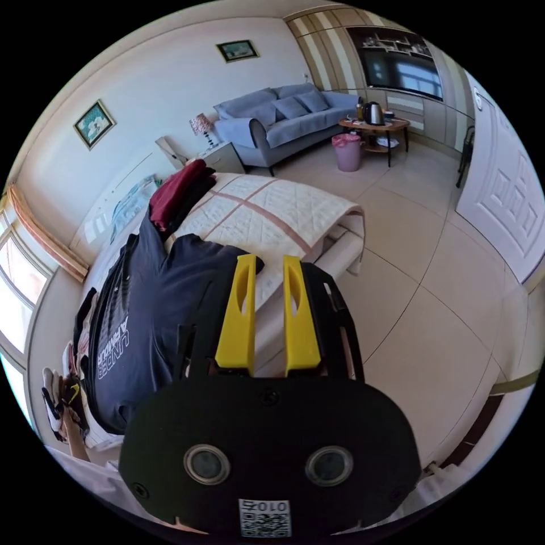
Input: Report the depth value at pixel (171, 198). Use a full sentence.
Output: Pixel (171, 198) appears at a camera distance of 15 inches.
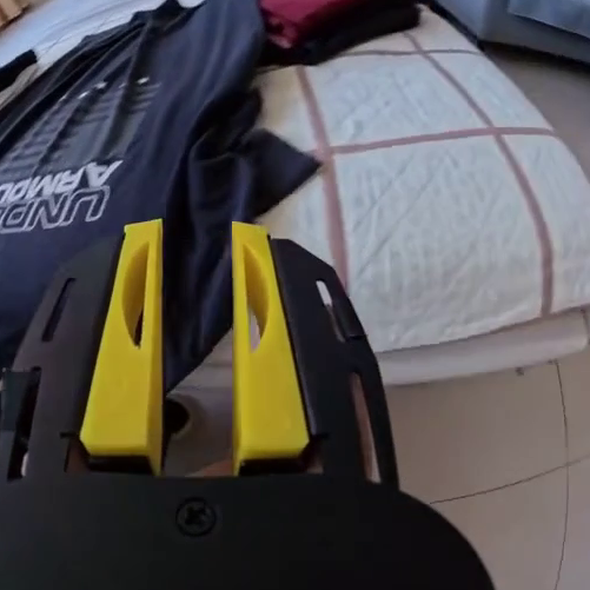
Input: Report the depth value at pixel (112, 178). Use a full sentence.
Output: Pixel (112, 178) appears at a camera distance of 12 inches.
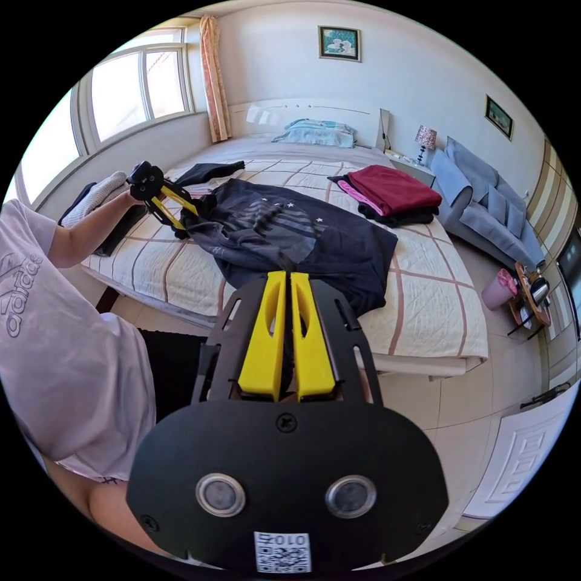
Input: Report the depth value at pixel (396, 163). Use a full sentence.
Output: Pixel (396, 163) appears at a camera distance of 49 inches.
